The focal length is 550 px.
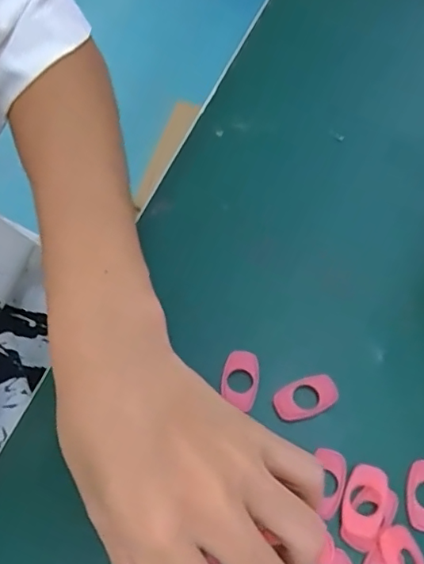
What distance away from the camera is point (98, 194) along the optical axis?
26.6cm

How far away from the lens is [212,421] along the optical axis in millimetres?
206

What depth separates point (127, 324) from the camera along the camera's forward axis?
0.223 metres

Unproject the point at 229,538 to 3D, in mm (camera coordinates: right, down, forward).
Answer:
(6, 89, 184)

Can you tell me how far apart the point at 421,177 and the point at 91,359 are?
0.845 ft

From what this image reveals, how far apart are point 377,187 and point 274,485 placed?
0.237 metres

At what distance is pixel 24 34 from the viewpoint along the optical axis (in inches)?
11.45

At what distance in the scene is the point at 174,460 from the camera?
189 mm

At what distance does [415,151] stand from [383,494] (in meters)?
0.222

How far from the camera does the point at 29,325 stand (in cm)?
41.6

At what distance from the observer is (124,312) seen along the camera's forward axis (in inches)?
8.87

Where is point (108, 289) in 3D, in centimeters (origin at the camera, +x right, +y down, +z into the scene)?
(-4.3, 0.4, 22.6)

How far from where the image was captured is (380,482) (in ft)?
0.845

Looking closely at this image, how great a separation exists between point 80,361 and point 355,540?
15.0 centimetres

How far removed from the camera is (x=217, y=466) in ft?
0.637

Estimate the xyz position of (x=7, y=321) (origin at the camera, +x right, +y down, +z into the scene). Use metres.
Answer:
(-0.153, 0.031, 0.402)
